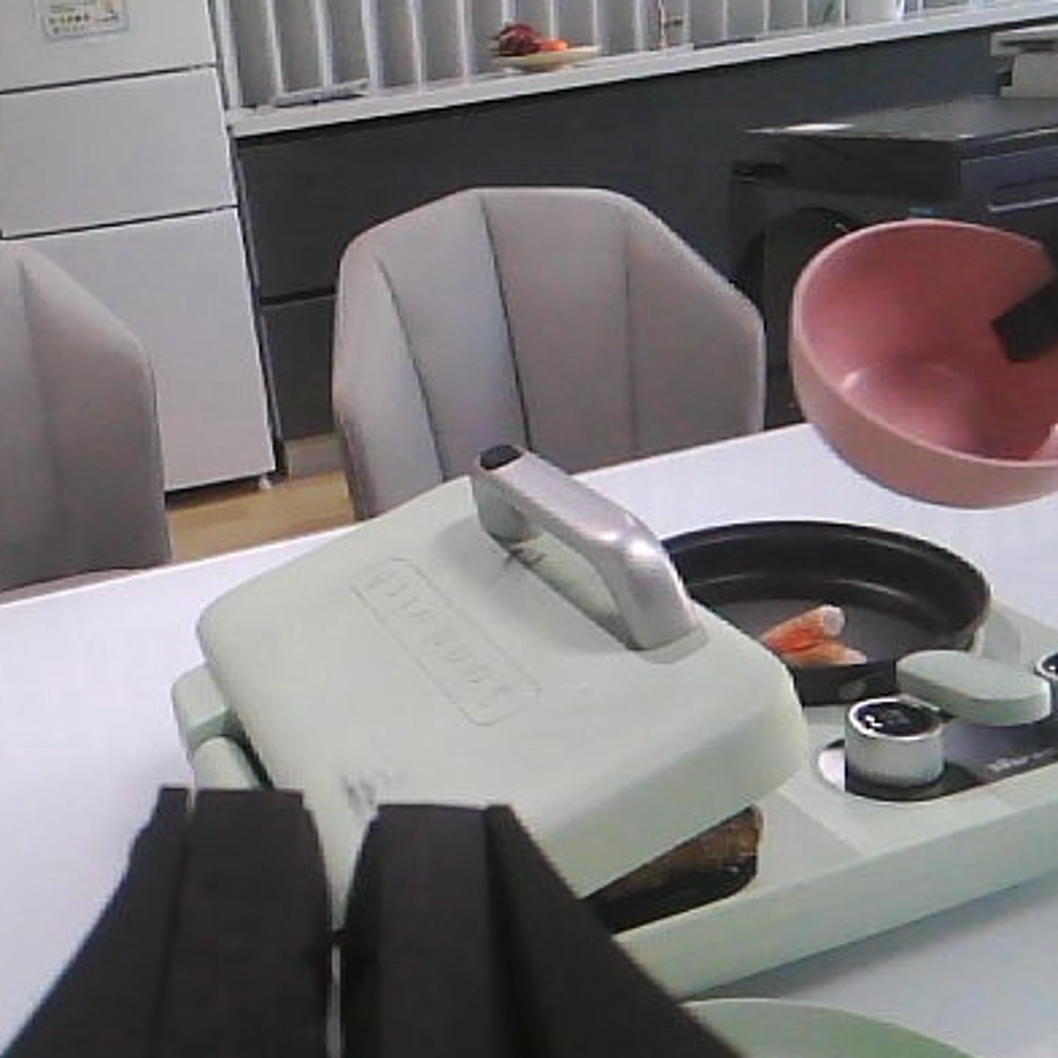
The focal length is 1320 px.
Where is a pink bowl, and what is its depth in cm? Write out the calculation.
Position in the image: (908, 384)
Opposite edges: (871, 477), (1044, 256)
Size in pixels = √((1044 - 871)² + (477 - 256)²) = 281 px
True size ≈ 10.2 cm
Distance = focal length × true size / size in pixels = 1320 × 10.2 / 281 = 47.9 cm
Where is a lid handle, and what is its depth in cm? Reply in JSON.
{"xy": [524, 497], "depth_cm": 50.2}
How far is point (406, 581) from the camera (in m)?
0.554
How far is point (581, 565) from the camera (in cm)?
51.5
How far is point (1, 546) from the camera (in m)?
1.794
